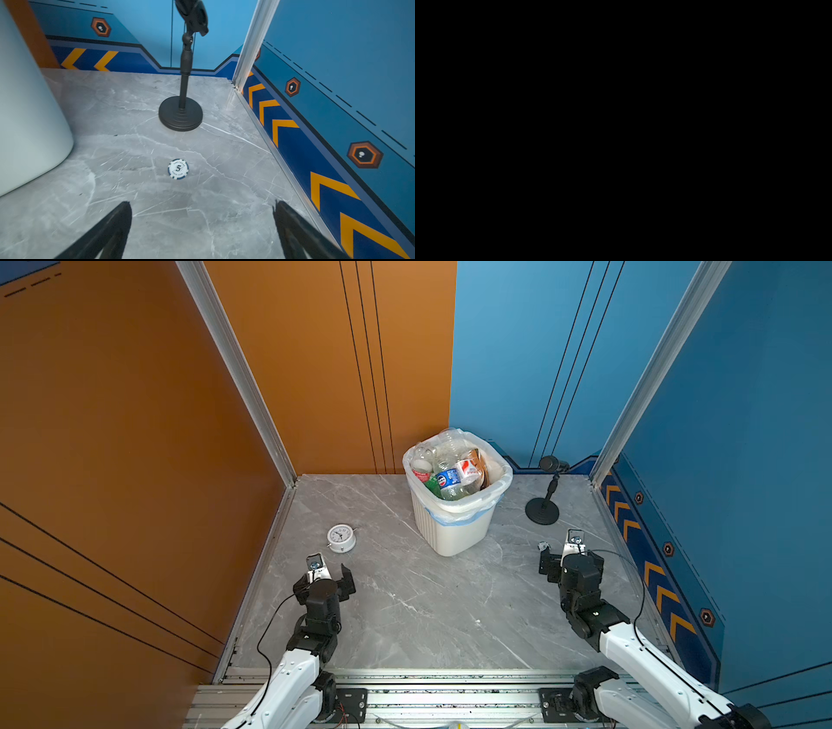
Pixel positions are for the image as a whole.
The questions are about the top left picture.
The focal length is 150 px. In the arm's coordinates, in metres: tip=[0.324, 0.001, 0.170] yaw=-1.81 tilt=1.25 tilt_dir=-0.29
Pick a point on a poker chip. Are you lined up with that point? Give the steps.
Poker chip: pixel (177, 168)
Going straight down, the gripper lands at: (182, 246)
Offset right in the image ~ -0.020 m
Offset up in the image ~ 0.111 m
Image right, in the arm's axes = (cos(yaw), sin(yaw)) = (cos(-1.81), sin(-1.81)) = (-0.237, -0.972)
Image up, in the arm's axes = (-sin(yaw), cos(yaw)) = (0.972, -0.237)
Move = offset right * image right + offset up * image up = -0.020 * (-0.237, -0.972) + 0.111 * (0.972, -0.237) = (0.113, -0.007) m
Goal = tip + move = (0.324, 0.001) + (0.113, -0.007) = (0.437, -0.006) m
Distance to move = sqrt(0.113**2 + (-0.007)**2) = 0.113 m
Lined up (within 0.02 m)? 0.113 >= 0.02, so no
